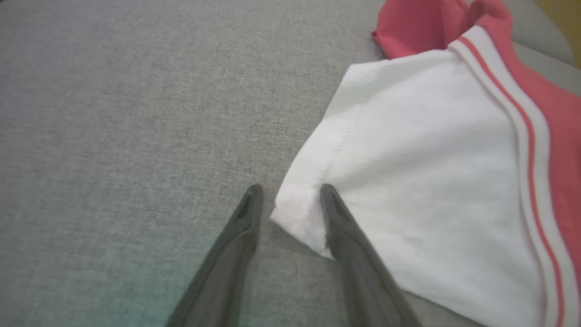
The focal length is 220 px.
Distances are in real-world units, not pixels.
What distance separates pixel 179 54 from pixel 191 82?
0.076ft

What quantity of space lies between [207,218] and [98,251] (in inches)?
1.54

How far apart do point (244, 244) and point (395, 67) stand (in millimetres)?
129

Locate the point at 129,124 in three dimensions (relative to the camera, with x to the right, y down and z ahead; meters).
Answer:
(-0.074, -0.023, 0.099)

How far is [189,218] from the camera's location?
8.8cm

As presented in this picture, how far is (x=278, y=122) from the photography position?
0.377 ft

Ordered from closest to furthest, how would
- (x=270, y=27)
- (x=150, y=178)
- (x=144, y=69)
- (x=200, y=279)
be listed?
(x=200, y=279) < (x=150, y=178) < (x=144, y=69) < (x=270, y=27)

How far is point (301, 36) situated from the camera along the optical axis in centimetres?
15.4

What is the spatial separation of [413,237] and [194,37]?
0.16 metres

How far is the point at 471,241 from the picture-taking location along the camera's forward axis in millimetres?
103

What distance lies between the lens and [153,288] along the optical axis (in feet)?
0.25

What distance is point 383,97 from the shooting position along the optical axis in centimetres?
13.2

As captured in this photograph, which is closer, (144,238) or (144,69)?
(144,238)

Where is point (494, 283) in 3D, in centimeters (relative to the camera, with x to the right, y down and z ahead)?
(9.4, 5.1, 9.8)

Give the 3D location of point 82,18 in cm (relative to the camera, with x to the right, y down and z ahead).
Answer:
(-12.7, -9.5, 12.5)

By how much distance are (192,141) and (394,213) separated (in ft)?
0.33

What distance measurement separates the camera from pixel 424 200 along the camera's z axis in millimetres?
107

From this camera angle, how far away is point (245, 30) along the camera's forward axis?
144 millimetres

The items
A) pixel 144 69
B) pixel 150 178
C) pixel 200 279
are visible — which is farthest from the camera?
pixel 144 69

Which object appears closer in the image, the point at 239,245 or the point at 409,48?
the point at 239,245

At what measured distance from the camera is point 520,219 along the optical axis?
0.11 meters

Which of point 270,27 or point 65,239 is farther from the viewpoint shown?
point 270,27

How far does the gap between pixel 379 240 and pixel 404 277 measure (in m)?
0.02
